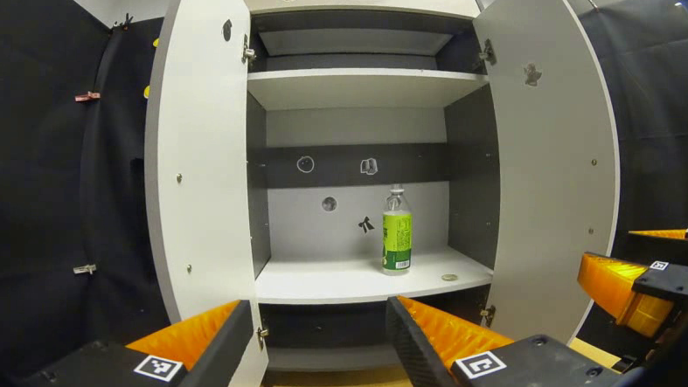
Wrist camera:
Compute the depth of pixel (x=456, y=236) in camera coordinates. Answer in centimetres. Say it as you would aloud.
seventy centimetres
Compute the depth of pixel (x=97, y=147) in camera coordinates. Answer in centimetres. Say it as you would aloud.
sixty-six centimetres
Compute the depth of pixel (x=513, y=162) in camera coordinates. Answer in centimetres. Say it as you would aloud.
forty-four centimetres
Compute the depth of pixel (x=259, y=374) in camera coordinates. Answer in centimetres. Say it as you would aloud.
thirty-eight centimetres
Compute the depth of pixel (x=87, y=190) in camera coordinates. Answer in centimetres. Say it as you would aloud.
sixty-three centimetres
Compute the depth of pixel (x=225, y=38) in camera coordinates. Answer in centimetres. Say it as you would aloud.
thirty centimetres
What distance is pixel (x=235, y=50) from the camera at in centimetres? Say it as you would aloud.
thirty-five centimetres
